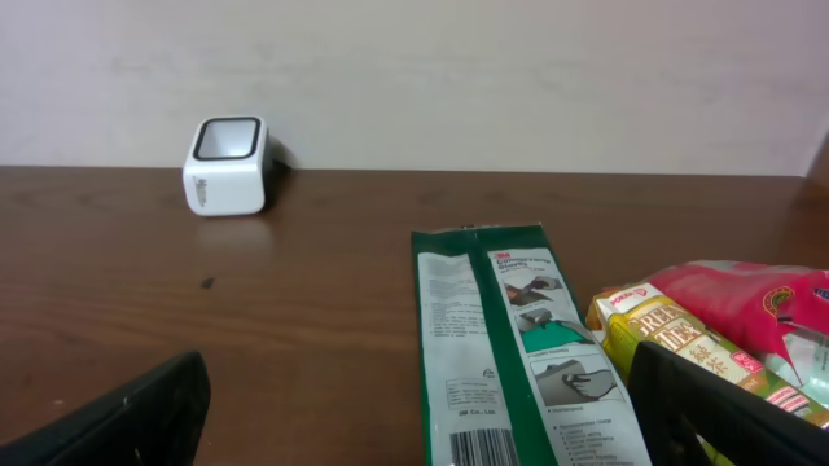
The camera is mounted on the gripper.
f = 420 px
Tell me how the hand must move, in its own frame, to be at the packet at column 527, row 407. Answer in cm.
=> 7.3 right / 13.8 down / 12.1 forward
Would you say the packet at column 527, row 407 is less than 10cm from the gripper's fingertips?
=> no
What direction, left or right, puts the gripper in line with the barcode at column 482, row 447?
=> right
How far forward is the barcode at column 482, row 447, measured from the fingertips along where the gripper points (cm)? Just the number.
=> 9.5
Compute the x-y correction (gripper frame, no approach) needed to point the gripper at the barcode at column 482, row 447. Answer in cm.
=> 4.1 right / 14.1 down
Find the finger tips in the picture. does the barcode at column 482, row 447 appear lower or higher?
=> lower
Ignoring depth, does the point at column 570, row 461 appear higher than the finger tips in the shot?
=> no
